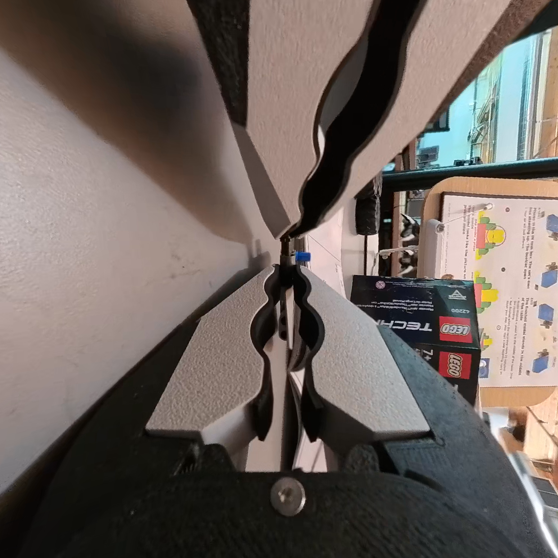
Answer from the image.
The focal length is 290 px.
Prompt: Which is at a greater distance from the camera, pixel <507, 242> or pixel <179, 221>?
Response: Pixel <507, 242>.

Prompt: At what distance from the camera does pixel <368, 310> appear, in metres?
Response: Around 0.350 meters.

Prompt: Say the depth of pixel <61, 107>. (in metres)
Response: Around 0.066 meters.

